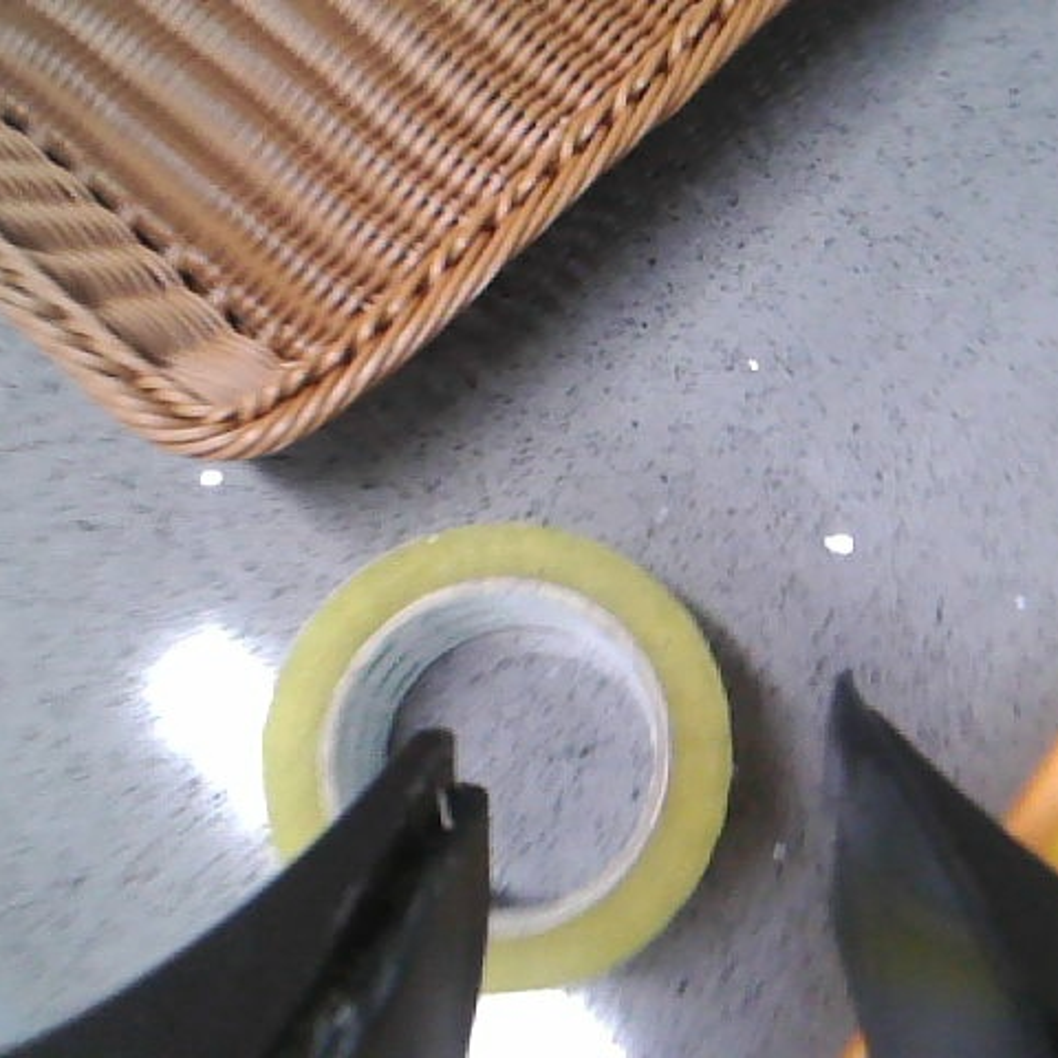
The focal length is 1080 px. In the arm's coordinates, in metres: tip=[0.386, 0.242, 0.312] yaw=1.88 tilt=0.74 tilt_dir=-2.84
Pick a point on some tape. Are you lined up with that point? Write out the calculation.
Tape: pixel (459, 585)
Spot straight below the gripper: (645, 872)
Offset right in the image ~ -0.044 m
Offset up in the image ~ 0.066 m
Image right, in the arm's axes = (cos(yaw), sin(yaw)) = (cos(1.88), sin(1.88)) = (-0.304, 0.953)
Image up, in the arm's axes = (-sin(yaw), cos(yaw)) = (-0.953, -0.304)
Move = offset right * image right + offset up * image up = -0.044 * (-0.304, 0.953) + 0.066 * (-0.953, -0.304) = (-0.050, -0.062) m
Target = tip + move = (0.386, 0.242) + (-0.050, -0.062) = (0.336, 0.180) m
Length of the move = sqrt((-0.050)**2 + (-0.062)**2) = 0.080 m
Lined up (within 0.02 m)? 0.080 >= 0.02, so no
